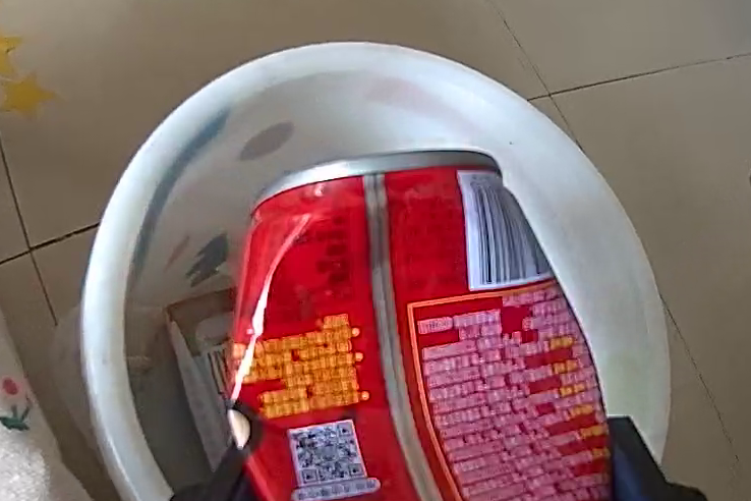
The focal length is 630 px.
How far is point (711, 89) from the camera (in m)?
0.98
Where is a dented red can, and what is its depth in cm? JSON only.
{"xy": [408, 346], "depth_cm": 9.6}
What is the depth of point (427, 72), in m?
0.20
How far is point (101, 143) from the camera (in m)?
0.43
